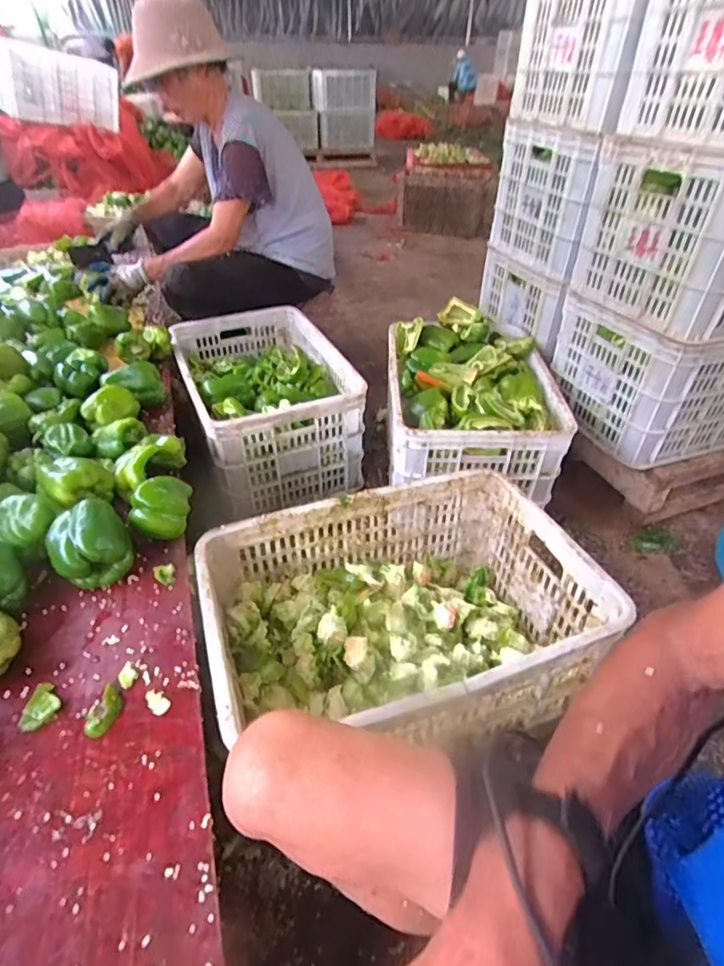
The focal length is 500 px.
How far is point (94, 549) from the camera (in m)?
0.638
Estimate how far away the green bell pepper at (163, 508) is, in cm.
74.4
